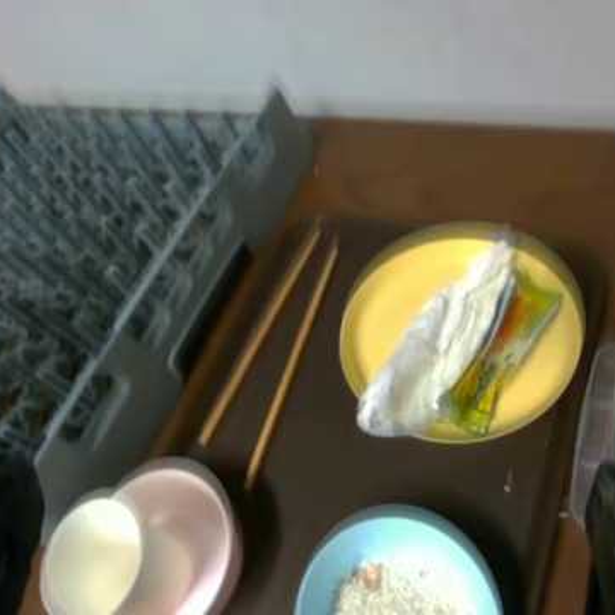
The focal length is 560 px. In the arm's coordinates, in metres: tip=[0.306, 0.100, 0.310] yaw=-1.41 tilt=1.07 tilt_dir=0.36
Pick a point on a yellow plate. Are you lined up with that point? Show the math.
Yellow plate: at (421, 263)
Where the gripper would land, going straight down: below the picture
Offset right in the picture ≈ -0.004 m
Offset up in the picture ≈ 0.282 m
Picture right, in the arm's axes = (cos(yaw), sin(yaw)) = (cos(-1.41), sin(-1.41)) = (0.160, -0.987)
Picture up, in the arm's axes = (-sin(yaw), cos(yaw)) = (0.987, 0.160)
Move = offset right × picture right + offset up × picture up = -0.004 × (0.160, -0.987) + 0.282 × (0.987, 0.160) = (0.278, 0.049) m
New position = tip + move = (0.306, 0.100) + (0.278, 0.049) = (0.584, 0.149) m
Distance to move = √(0.278² + 0.049²) = 0.282 m
Lined up (within 0.02 m)? 0.282 ≥ 0.02, so no
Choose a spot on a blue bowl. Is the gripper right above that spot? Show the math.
Blue bowl: at (393, 527)
Where the gripper would land, going straight down: below the picture
Offset right in the picture ≈ -0.044 m
Offset up in the picture ≈ 0.064 m
Picture right, in the arm's axes = (cos(yaw), sin(yaw)) = (cos(-1.41), sin(-1.41)) = (0.160, -0.987)
Picture up, in the arm's axes = (-sin(yaw), cos(yaw)) = (0.987, 0.160)
Move = offset right × picture right + offset up × picture up = -0.044 × (0.160, -0.987) + 0.064 × (0.987, 0.160) = (0.056, 0.054) m
New position = tip + move = (0.306, 0.100) + (0.056, 0.054) = (0.362, 0.154) m
Distance to move = √(0.056² + 0.054²) = 0.078 m
Lined up (within 0.02 m)? 0.078 ≥ 0.02, so no
